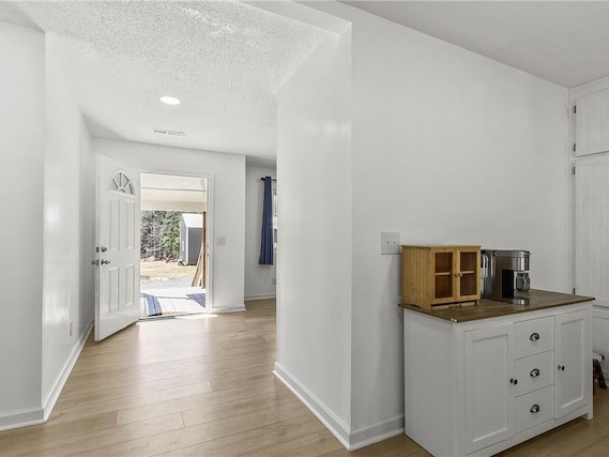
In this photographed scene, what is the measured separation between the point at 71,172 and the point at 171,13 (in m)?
1.88

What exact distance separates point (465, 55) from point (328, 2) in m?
1.11

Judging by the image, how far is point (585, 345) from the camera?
220cm

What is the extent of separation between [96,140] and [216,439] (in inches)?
165

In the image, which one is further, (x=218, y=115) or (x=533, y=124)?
(x=218, y=115)

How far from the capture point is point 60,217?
2.76 meters

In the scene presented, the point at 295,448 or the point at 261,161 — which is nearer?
the point at 295,448

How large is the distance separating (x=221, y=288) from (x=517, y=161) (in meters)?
4.35

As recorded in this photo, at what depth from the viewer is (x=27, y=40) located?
7.48 feet

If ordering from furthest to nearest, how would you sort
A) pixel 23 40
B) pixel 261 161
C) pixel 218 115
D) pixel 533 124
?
pixel 261 161
pixel 218 115
pixel 533 124
pixel 23 40

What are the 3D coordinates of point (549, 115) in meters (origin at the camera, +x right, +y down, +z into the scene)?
(2.10, -0.97, 2.87)

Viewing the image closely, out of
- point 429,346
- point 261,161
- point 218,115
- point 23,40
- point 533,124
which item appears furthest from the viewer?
point 261,161

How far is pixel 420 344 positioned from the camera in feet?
6.41

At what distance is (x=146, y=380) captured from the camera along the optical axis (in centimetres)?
292

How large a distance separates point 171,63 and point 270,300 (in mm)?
4560

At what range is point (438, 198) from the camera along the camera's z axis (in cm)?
228

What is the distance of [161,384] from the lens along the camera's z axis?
9.31ft

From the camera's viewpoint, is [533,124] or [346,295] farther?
[533,124]

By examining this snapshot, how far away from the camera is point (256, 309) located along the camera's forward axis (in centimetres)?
557

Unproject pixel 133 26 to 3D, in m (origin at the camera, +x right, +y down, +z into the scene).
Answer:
(-1.08, -1.28, 2.22)

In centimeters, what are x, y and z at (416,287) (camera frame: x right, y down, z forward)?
(66, 34, 199)

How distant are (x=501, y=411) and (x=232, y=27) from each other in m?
2.77

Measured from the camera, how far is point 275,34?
7.38 ft
